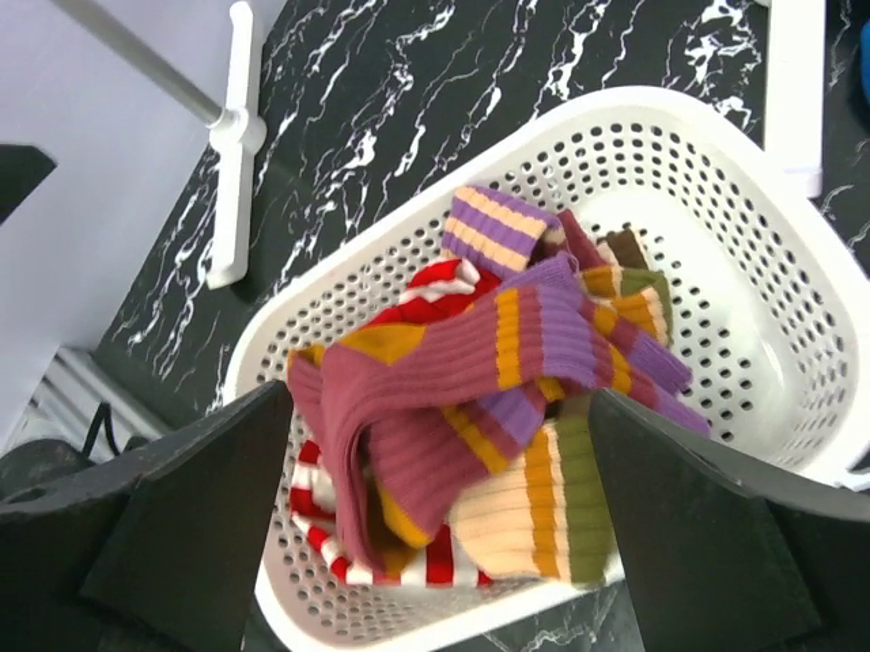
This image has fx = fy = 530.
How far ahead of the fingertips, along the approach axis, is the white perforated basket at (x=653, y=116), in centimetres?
20.3
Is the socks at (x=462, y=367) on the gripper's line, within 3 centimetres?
No.
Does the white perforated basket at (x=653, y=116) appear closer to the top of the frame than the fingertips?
Yes.
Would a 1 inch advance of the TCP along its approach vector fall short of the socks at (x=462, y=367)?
Yes.
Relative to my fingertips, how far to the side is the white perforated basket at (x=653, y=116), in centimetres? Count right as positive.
+12.2
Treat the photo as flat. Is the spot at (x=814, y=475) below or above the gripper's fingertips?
Below.
